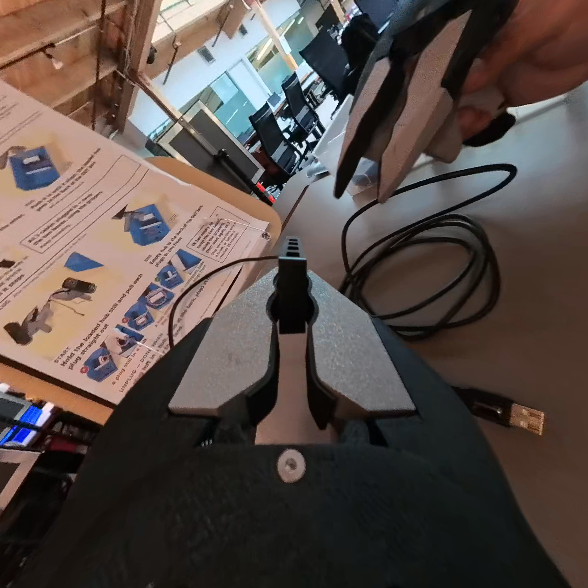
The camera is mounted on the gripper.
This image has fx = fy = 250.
[INFO] spatial distance the coil located at (445,270) to the instruction sheet located at (111,238): 0.37 meters
[INFO] nearer to lens (the coil located at (445,270) / the instruction sheet located at (111,238)): the coil
[INFO] the surface at (393,424) to the surface at (345,228) straight line: 0.31 meters
[INFO] the surface at (529,24) to the surface at (248,289) straight line: 0.23 meters
